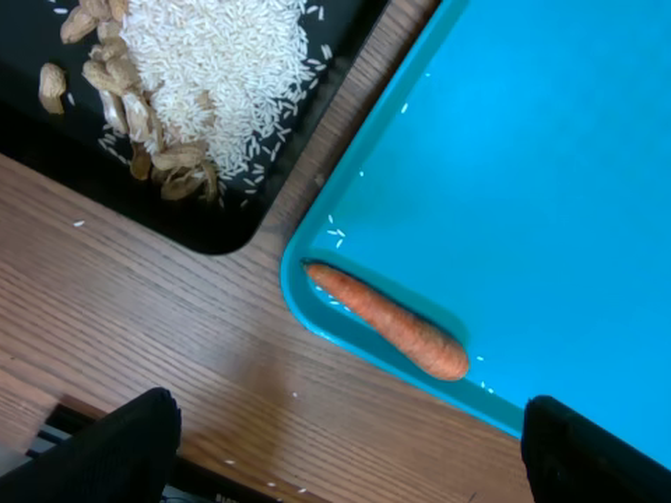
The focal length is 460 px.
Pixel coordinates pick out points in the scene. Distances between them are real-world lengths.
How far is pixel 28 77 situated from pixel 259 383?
230mm

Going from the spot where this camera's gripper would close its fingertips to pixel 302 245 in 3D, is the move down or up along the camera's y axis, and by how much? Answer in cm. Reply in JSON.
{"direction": "up", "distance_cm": 3.8}

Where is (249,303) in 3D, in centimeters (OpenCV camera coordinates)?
(-5.6, 3.4, 30.1)

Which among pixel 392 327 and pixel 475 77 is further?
pixel 392 327

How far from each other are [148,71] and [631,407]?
1.320 feet

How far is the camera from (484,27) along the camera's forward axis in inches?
9.33

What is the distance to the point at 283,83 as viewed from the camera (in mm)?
244

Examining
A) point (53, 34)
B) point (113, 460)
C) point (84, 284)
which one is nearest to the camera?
point (113, 460)

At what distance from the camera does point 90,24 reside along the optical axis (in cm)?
23.1

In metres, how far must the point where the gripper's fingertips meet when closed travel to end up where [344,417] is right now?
0.26

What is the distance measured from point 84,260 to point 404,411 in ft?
0.80

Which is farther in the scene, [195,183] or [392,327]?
[392,327]

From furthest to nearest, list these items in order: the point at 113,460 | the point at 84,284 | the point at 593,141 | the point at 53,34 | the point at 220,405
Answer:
1. the point at 220,405
2. the point at 84,284
3. the point at 593,141
4. the point at 53,34
5. the point at 113,460

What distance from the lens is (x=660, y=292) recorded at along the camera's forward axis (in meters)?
0.30

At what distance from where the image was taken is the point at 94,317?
11.94 inches

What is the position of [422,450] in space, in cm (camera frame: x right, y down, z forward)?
(6.9, 15.7, 35.5)

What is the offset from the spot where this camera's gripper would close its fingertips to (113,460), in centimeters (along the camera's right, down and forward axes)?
(-3.8, -0.1, -2.3)

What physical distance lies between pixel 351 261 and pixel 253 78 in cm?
12.1

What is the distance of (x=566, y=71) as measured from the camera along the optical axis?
9.67 inches

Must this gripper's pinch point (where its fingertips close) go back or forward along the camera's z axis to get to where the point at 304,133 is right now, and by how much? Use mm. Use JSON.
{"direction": "forward", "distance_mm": 149}

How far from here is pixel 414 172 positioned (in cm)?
26.6

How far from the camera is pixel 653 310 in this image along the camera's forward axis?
30.6 centimetres

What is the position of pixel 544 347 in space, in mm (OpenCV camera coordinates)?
(149, 68, 316)

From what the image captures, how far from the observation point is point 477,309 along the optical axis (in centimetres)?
30.3

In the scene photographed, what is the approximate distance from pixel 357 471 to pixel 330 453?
29mm

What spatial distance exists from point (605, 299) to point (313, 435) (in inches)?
9.15

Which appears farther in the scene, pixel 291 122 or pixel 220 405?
pixel 220 405
